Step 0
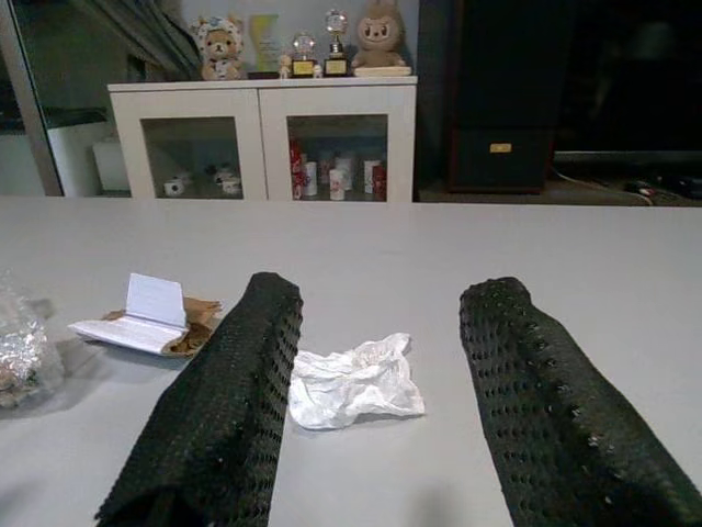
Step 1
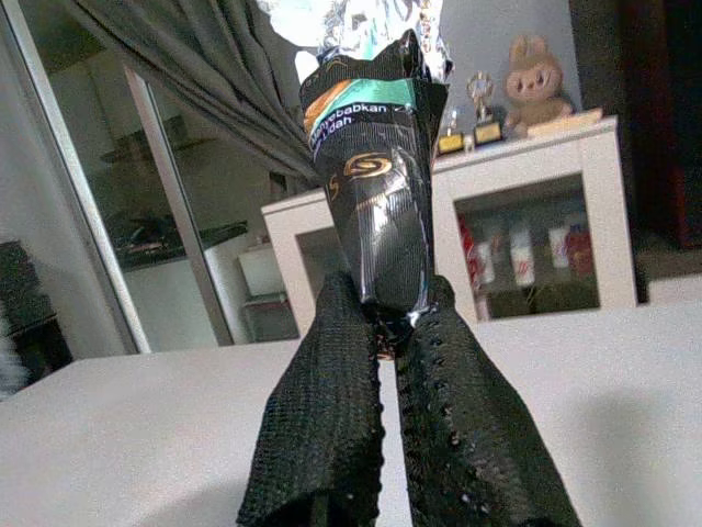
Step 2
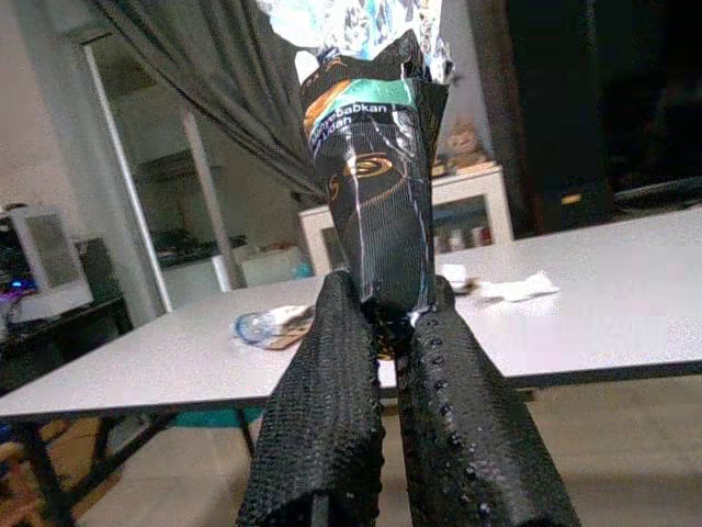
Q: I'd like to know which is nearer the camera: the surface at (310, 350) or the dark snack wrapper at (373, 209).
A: the surface at (310, 350)
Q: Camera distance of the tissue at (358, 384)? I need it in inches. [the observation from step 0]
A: 10.3 in
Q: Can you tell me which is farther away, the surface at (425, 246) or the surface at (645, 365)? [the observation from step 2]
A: the surface at (645, 365)
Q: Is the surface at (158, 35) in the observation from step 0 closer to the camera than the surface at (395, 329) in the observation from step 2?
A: nope
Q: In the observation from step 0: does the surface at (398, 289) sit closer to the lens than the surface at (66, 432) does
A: nope
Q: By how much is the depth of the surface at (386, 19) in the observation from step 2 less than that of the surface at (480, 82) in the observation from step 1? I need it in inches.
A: 36.0 in
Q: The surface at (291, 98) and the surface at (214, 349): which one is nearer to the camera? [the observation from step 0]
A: the surface at (214, 349)
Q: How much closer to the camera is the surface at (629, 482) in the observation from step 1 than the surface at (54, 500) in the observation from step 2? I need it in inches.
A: 22.8 in
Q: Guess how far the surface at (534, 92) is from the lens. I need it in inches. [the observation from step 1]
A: 39.2 in
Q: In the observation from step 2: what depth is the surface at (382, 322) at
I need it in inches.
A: 3.4 in
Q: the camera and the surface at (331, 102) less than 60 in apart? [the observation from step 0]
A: yep
